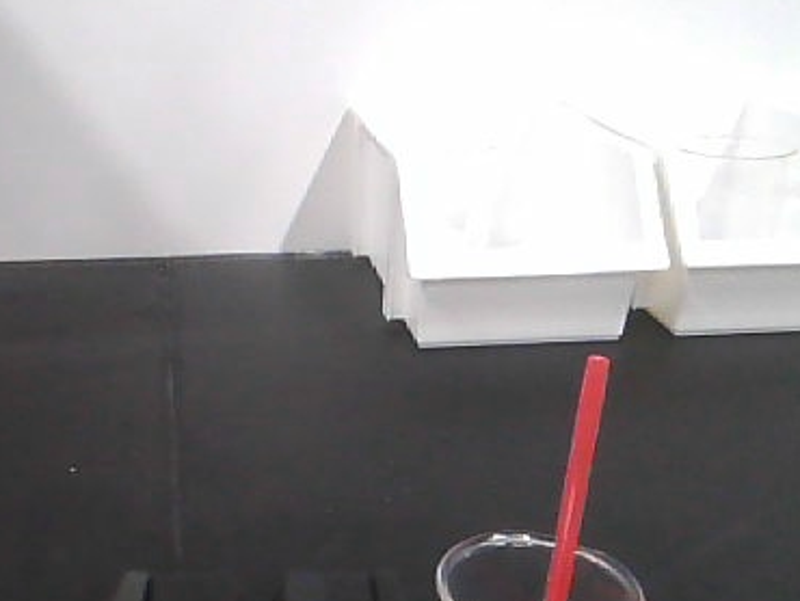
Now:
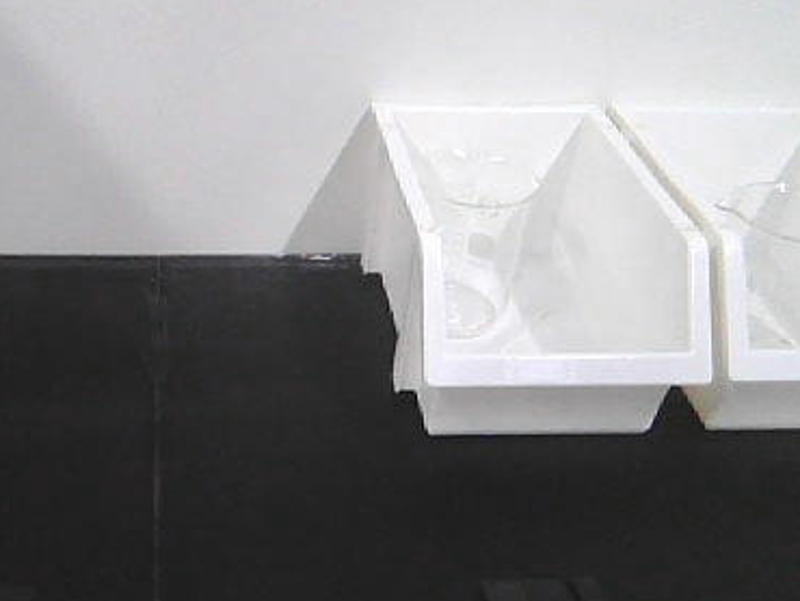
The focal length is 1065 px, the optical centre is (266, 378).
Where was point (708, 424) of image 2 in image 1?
[675, 330]
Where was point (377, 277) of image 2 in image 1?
[365, 259]
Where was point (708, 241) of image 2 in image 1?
[650, 155]
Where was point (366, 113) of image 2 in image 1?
[345, 114]
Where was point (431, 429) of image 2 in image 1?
[421, 341]
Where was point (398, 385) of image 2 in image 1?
[389, 316]
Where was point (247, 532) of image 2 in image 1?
[255, 408]
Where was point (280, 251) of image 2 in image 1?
[276, 249]
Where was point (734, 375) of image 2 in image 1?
[687, 261]
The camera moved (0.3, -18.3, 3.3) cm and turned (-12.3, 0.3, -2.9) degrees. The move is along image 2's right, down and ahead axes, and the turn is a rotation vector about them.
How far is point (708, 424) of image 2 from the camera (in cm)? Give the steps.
Same point in image 1: (675, 330)
Lens distortion: small
With the camera's turn undone = (675, 330) rotated by (12.3, -0.3, 2.9) degrees = (689, 117)
Parallax in y = 117 − 424 = -307 px
Pixels from centre = 117 − 378 = -261 px
Depth = (focal length × move down − pixels from centre × move ahead) / parallax = (1065 × (-18.3) − (-261) × 3.3) / (-307) = (-19489.5 − (-861.3)) / (-307) = -18628.2 / (-307) = 60.7 cm
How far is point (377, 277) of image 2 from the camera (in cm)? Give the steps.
Same point in image 1: (365, 259)
Lens distortion: small
With the camera's turn undone = (365, 259) rotated by (12.3, -0.3, 2.9) degrees = (376, 24)
Parallax in y = 24 − 277 = -253 px
Pixels from centre = 24 − 378 = -354 px
Depth = (focal length × move down − pixels from centre × move ahead) / parallax = (1065 × (-18.3) − (-354) × 3.3) / (-253) = (-19489.5 − (-1168.2)) / (-253) = -18321.3 / (-253) = 72.4 cm
